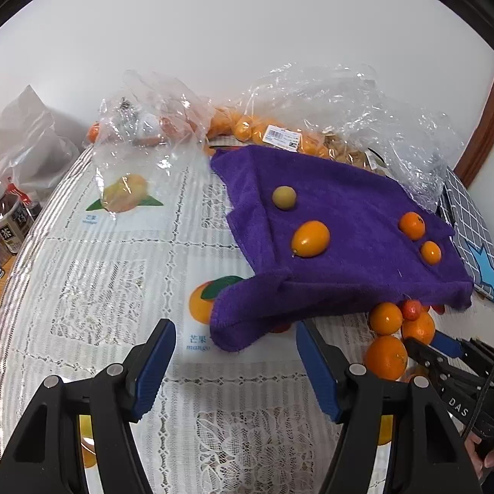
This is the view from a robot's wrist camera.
Quick check: how far is the small greenish-brown fruit at (285, 196) from the oval orange fruit at (386, 316)? (Unit: millimetres) Leave out the unit.
158

Judging by the image, how wide do you think the small greenish-brown fruit at (285, 196) is? (Unit: millimetres) Leave out the unit.
26

Tell me how far into the scene the purple terry cloth sits, measured from the camera. (Unit: millimetres) Leave out the unit.
231

